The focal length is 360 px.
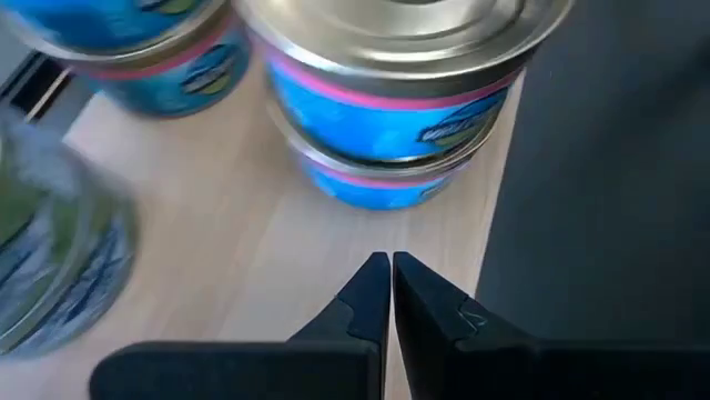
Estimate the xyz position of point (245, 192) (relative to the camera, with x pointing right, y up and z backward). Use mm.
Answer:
(-49, 5, -156)

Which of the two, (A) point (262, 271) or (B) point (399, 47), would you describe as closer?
(B) point (399, 47)

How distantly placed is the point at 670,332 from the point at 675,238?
0.040 m

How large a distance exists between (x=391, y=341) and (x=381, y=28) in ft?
0.350

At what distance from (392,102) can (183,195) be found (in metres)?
0.113

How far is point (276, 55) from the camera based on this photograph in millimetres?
84

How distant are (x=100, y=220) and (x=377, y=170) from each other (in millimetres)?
99

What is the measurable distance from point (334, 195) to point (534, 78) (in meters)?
0.116

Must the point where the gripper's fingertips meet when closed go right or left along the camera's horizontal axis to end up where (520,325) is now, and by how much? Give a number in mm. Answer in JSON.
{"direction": "right", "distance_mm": 55}

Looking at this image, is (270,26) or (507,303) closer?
(270,26)

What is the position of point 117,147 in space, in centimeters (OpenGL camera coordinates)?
(-11.1, 2.6, -16.4)

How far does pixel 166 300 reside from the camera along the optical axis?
0.140 meters

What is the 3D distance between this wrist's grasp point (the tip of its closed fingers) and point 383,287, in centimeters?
3.0

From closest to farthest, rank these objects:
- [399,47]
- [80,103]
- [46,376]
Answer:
[399,47] < [46,376] < [80,103]

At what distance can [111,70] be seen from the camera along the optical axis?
135mm

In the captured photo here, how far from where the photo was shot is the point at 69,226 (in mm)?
111

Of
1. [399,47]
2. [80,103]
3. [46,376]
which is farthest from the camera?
[80,103]

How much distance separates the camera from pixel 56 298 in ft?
0.368

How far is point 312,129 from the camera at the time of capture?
108 mm

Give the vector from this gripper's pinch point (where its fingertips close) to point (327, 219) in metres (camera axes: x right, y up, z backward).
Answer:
(-0.023, 0.012, -0.042)

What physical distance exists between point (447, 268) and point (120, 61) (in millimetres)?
147

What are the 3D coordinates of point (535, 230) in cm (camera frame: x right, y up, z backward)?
(7.6, -1.2, -15.4)

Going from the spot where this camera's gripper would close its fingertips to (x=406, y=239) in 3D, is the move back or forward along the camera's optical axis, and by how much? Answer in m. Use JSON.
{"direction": "forward", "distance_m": 0.040}

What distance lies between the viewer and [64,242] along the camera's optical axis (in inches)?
4.30

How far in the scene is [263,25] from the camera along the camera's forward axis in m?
0.080

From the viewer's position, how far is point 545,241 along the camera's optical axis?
0.501 feet

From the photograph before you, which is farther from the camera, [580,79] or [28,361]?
[580,79]
